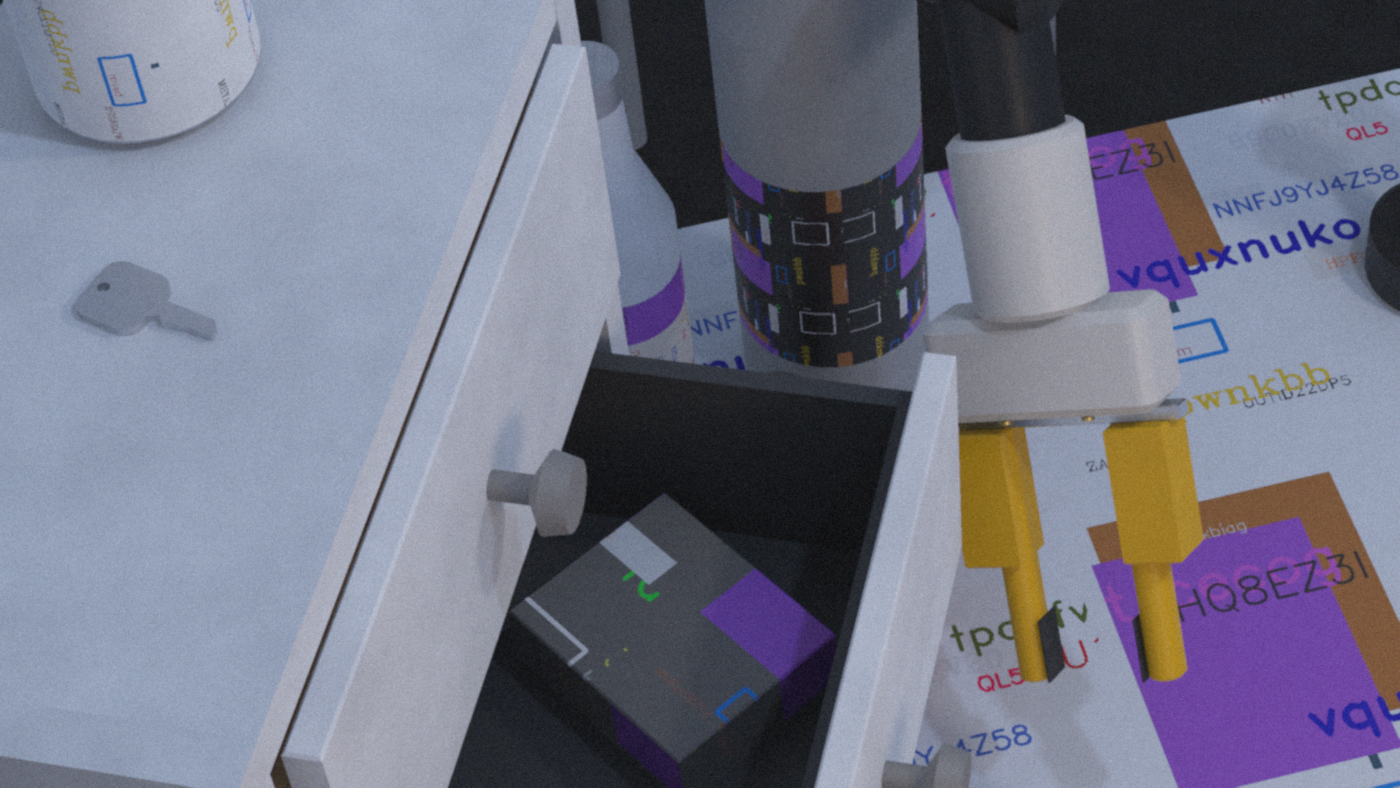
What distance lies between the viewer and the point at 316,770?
0.846 metres

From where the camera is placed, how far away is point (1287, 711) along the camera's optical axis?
4.263 ft

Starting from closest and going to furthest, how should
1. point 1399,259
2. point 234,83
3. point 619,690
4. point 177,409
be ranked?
point 177,409
point 234,83
point 619,690
point 1399,259

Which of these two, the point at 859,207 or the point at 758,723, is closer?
the point at 758,723

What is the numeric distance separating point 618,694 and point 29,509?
0.289m

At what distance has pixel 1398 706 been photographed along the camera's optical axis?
4.253ft

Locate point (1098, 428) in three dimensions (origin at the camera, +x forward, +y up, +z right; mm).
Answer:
(1406, -16, 183)

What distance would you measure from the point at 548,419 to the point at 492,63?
12.4cm

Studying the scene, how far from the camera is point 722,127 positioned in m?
1.314

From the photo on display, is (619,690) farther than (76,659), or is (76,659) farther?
(619,690)

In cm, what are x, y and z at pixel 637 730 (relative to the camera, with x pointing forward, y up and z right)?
(110.2, -12.1, -2.2)

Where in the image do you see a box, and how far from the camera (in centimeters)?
[675, 647], 111.9 centimeters

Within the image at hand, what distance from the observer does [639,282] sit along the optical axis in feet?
4.315

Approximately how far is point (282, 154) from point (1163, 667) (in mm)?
420

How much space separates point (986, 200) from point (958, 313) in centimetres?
6.1

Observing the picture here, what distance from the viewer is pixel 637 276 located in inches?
51.65

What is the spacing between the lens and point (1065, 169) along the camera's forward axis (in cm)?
113.9

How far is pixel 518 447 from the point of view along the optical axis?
3.273ft
